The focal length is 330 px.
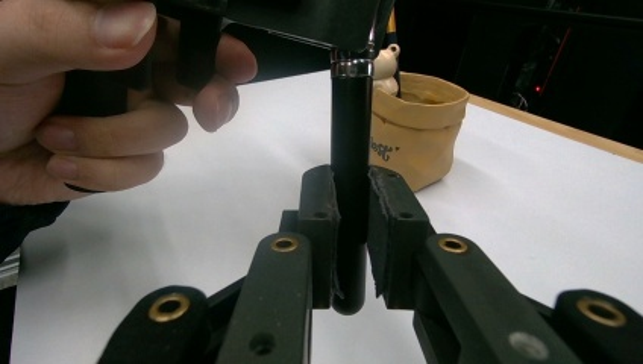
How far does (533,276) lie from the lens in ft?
0.66

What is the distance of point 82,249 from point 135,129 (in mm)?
127

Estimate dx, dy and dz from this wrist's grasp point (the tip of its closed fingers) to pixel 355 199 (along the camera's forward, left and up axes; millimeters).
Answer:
(-21, -1, 2)

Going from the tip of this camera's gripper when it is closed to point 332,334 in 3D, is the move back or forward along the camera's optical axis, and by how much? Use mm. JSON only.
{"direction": "forward", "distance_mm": 54}

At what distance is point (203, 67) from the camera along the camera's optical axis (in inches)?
4.93

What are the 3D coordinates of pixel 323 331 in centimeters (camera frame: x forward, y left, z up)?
(16.8, -0.1, -7.6)

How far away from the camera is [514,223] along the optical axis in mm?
244

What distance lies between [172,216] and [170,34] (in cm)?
14.3

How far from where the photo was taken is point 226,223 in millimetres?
235

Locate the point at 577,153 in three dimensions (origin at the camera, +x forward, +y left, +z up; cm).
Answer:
(33.8, -26.5, 2.9)

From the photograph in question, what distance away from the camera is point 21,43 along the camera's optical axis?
9.4 cm

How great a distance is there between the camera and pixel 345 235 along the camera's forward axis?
9.3cm

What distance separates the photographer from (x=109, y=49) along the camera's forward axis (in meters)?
0.09

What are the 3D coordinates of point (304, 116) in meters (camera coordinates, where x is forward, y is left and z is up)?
(0.403, 0.021, 0.080)

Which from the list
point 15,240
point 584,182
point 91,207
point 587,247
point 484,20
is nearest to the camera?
point 15,240

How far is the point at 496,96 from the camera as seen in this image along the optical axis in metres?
1.52

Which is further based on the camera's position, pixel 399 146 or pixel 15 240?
pixel 399 146

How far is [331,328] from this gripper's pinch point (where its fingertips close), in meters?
0.09

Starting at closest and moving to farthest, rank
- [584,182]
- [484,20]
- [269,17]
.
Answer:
[269,17], [584,182], [484,20]

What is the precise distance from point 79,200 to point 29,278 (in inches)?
2.97

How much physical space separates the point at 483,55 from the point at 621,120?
598 millimetres

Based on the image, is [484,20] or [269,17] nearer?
[269,17]

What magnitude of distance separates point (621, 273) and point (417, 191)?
137mm

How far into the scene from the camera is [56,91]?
123 mm

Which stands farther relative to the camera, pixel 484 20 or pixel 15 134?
pixel 484 20

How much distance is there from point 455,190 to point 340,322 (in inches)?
6.37

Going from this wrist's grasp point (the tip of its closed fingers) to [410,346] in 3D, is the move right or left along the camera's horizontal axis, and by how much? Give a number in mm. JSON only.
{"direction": "right", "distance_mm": 35}
